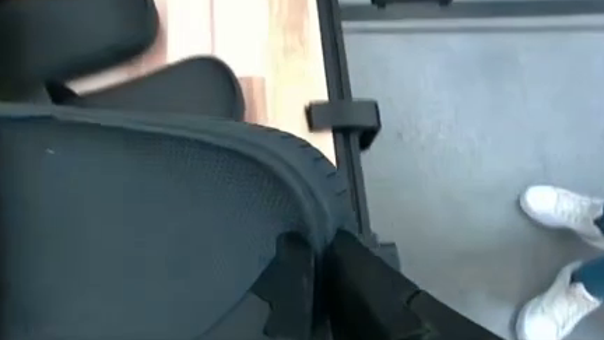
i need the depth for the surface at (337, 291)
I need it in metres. 0.086 metres, roughly.
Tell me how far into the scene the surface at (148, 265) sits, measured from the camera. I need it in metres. Maybe 0.146 metres.
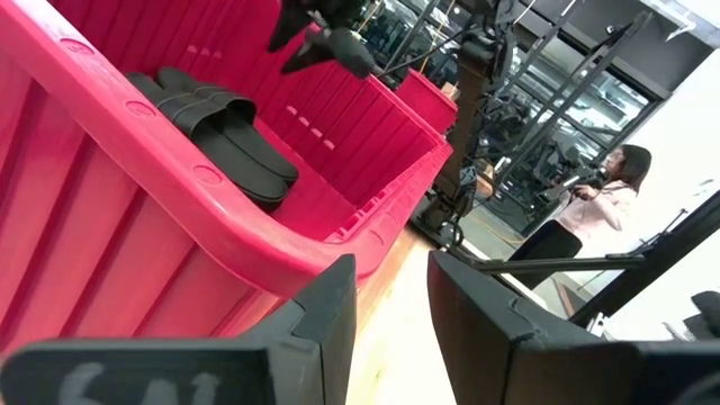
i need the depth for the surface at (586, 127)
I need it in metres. 3.727 metres, roughly.
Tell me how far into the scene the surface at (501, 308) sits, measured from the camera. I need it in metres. Maybe 0.068 metres.
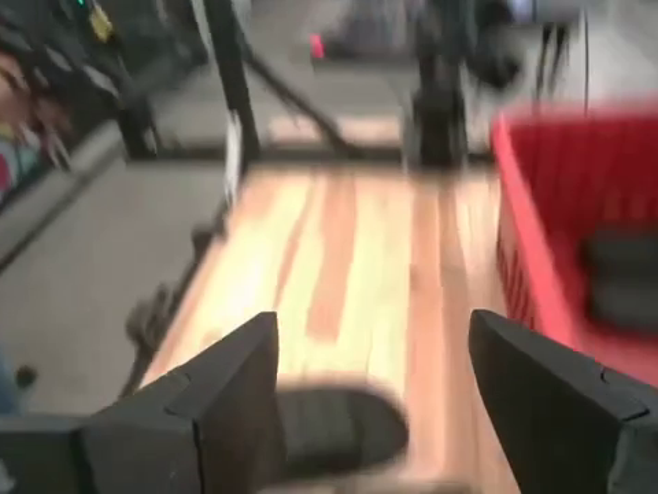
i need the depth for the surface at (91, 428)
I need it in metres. 0.037 metres, roughly.
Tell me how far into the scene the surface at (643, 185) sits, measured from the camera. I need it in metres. Maybe 0.583 metres.
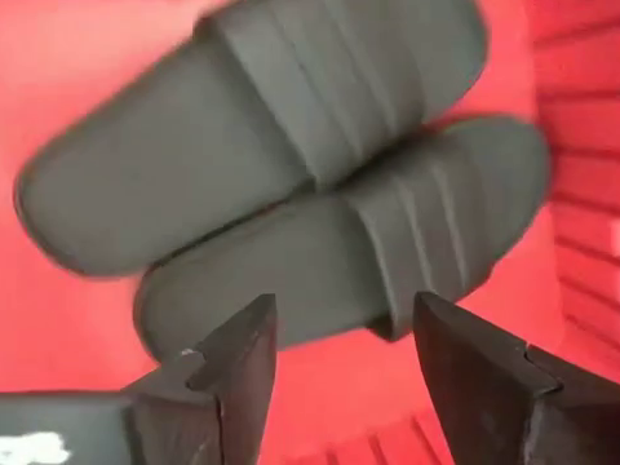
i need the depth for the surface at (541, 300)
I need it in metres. 0.311 metres, roughly.
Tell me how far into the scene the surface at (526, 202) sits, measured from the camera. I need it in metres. Maybe 0.250 metres.
